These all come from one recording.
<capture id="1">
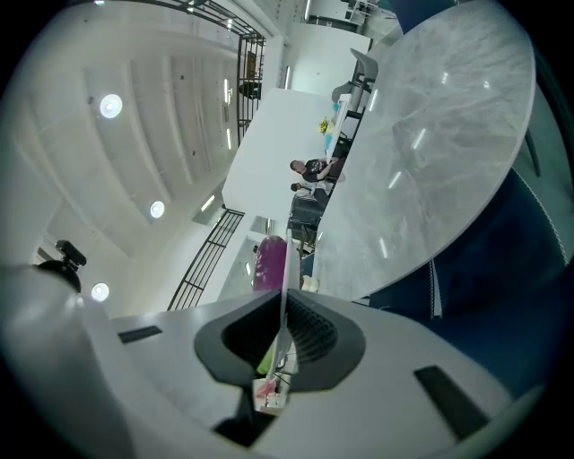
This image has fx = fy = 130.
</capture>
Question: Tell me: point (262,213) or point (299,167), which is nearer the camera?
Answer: point (299,167)

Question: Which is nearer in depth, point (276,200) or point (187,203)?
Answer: point (276,200)

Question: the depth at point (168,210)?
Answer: 4.88 m

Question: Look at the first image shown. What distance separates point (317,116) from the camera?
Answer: 2.37 m

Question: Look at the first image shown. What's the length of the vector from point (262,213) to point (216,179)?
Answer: 3.80 m

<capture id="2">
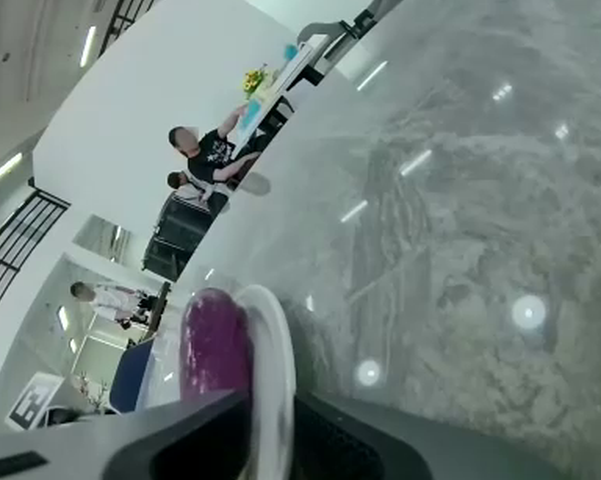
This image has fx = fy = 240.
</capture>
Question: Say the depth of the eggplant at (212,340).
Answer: 0.14 m

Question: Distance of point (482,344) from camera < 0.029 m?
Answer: no

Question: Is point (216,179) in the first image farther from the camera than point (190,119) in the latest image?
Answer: yes

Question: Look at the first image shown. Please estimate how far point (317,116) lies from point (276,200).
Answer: 2.75 m

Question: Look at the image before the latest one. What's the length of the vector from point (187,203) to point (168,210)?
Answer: 0.94 m

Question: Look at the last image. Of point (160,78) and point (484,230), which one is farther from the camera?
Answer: point (160,78)

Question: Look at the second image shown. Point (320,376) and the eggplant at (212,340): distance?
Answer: 0.08 m

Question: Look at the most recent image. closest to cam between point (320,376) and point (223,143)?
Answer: point (320,376)

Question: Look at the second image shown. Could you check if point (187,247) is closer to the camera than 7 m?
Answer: yes

